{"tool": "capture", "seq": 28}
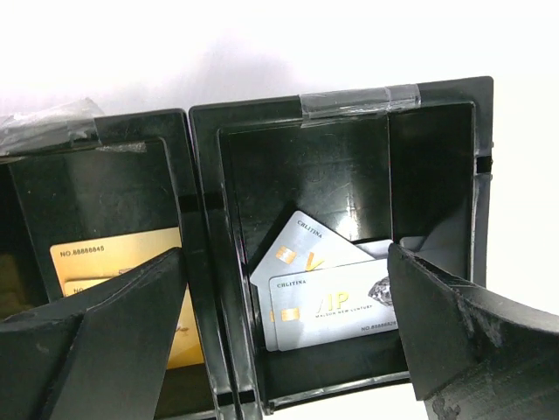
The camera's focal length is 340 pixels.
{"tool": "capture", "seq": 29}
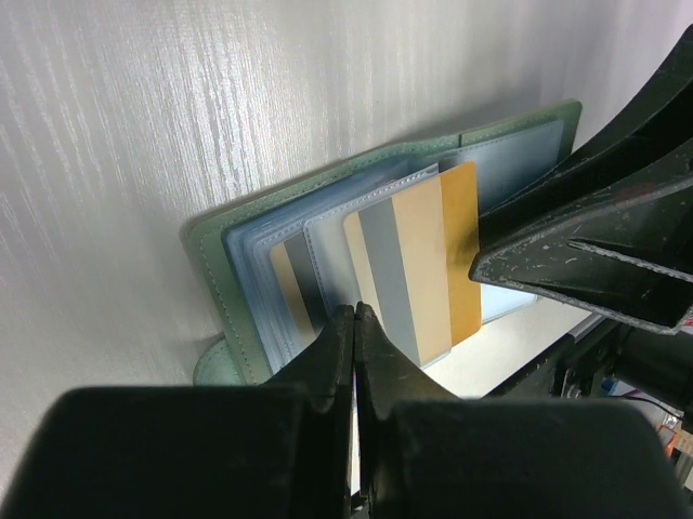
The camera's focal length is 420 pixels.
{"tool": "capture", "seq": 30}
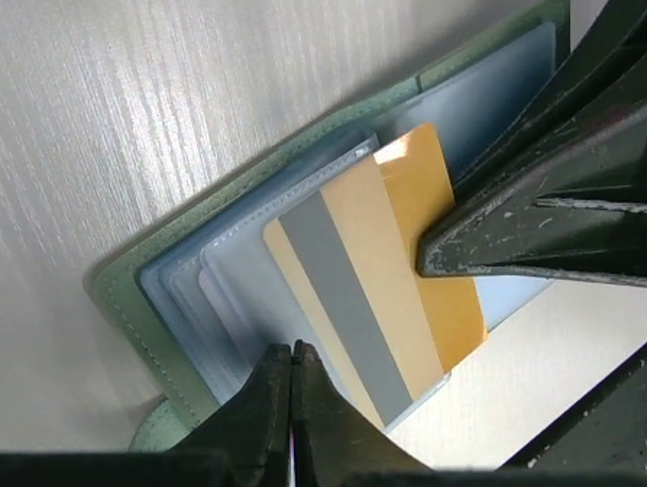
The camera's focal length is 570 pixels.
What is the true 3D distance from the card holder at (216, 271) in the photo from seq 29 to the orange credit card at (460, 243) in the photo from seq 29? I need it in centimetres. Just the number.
9.2
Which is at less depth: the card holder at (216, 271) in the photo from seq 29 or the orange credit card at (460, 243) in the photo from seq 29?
card holder
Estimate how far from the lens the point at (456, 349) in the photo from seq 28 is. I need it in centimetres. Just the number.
8.7
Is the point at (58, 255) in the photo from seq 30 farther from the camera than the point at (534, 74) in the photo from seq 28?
no
